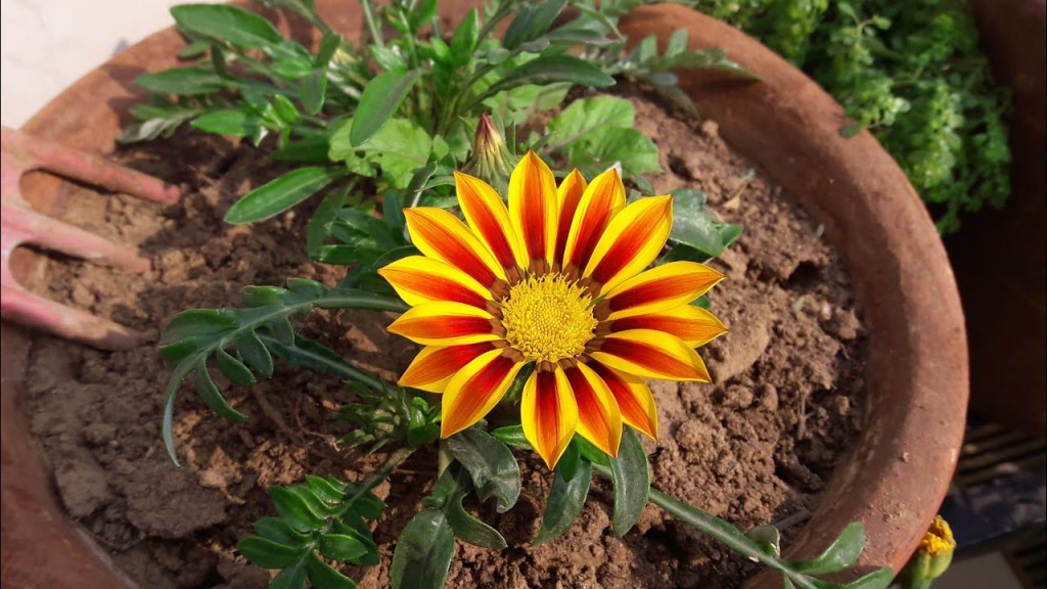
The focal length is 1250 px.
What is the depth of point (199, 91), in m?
0.454
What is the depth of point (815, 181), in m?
0.446
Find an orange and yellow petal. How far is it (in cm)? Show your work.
Position in the image: (661, 288)
Opposite edges: (606, 305), (717, 271)
Size in pixels = √((717 - 606)² + (305 - 271)²) = 116 px
True size ≈ 2.9 cm
Depth = focal length × true size / size in pixels = 1250 × 2.9 / 116 = 31.2 cm
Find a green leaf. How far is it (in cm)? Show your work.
Position in the image: (552, 74)
Opposite edges: (487, 89), (612, 78)
Size in pixels = √((612 - 487)² + (89 - 78)²) = 125 px
True size ≈ 4.0 cm
Depth = focal length × true size / size in pixels = 1250 × 4.0 / 125 = 40.0 cm
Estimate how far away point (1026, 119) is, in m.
0.486
